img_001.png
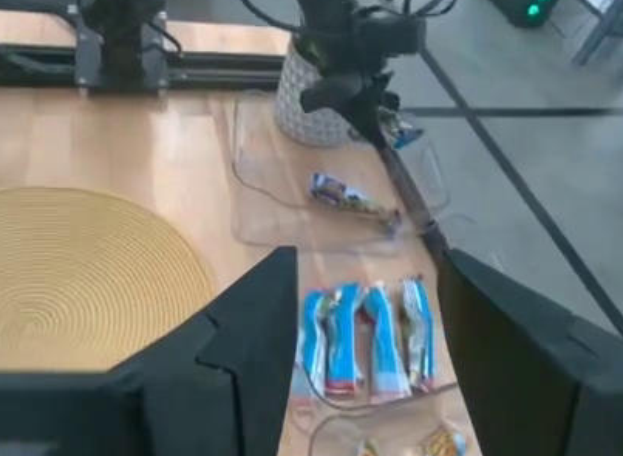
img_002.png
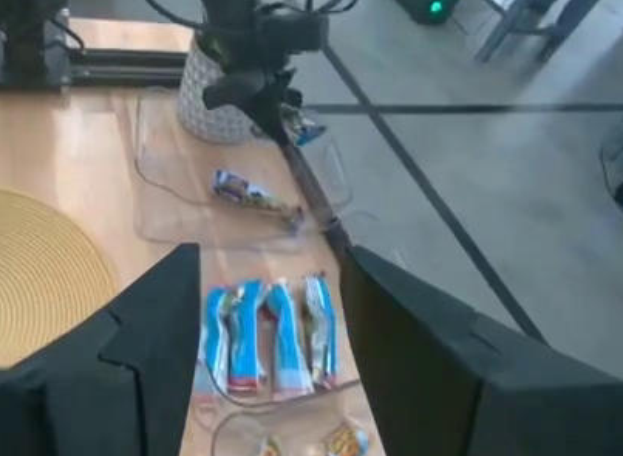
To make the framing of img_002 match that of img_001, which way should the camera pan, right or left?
Left

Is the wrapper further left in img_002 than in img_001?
Yes

